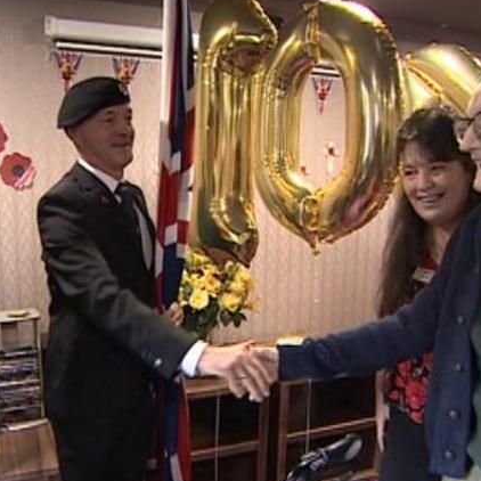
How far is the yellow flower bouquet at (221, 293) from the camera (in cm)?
177.0
